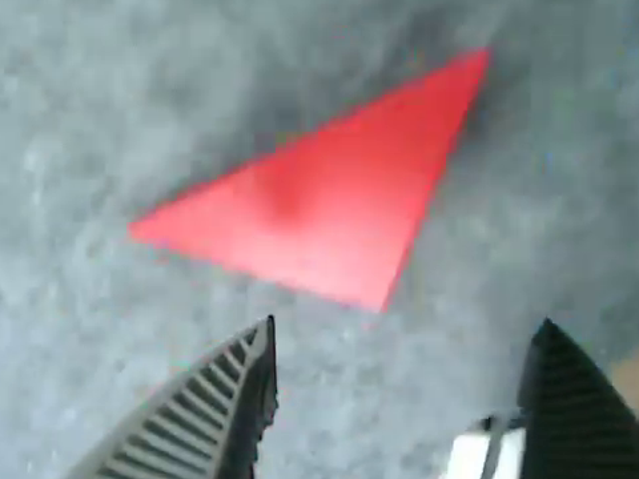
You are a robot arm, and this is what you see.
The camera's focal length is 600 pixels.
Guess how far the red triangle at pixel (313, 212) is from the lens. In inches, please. 6 inches
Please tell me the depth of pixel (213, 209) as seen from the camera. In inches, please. 6 inches
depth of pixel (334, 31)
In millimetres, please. 135 millimetres
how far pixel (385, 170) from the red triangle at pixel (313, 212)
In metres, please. 0.02 metres
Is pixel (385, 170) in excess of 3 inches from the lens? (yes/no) yes
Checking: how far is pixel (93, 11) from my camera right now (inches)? 5 inches
